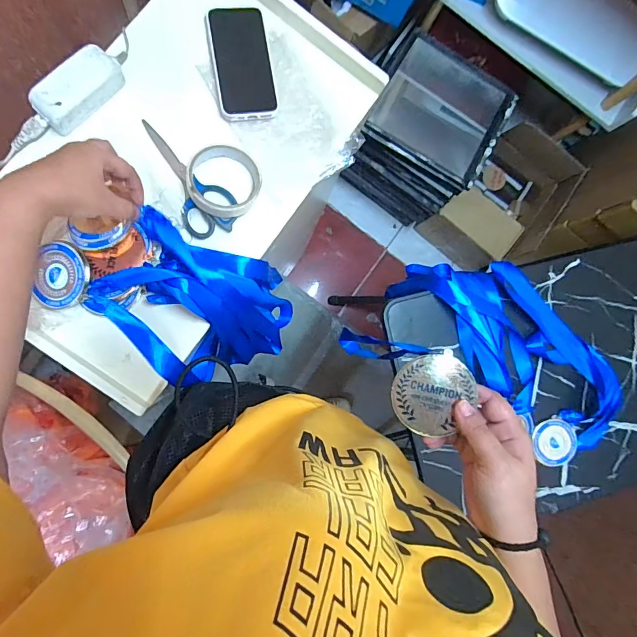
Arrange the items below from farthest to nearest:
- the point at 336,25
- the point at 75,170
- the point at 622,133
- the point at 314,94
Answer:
1. the point at 622,133
2. the point at 336,25
3. the point at 314,94
4. the point at 75,170

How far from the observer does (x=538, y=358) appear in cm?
70.2

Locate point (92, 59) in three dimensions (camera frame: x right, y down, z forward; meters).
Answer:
(-0.260, -0.297, 0.460)

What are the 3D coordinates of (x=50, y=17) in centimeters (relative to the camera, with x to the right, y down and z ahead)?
(-40.3, -45.1, 59.7)

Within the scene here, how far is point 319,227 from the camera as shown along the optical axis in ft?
4.491

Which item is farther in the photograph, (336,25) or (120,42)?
(336,25)

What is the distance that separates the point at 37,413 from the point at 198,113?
51.1 cm

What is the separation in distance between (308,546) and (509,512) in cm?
21.1

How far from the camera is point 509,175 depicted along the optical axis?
1.361 meters

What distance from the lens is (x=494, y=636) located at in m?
0.227

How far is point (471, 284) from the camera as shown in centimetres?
68.1

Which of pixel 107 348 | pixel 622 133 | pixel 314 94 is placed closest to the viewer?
pixel 107 348

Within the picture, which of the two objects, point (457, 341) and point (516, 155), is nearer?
point (457, 341)

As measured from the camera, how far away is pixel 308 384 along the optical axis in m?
1.325

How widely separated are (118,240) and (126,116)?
16.3 cm

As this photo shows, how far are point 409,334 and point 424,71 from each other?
1.013 metres

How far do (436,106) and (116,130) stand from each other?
1.186m

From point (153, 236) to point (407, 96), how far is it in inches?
53.45

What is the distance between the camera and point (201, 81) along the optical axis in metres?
0.519

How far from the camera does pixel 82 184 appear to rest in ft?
1.221

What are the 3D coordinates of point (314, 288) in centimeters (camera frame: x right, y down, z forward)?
(-1.9, -10.2, 138.1)

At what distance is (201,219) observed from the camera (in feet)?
1.638

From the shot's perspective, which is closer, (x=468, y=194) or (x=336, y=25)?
(x=336, y=25)
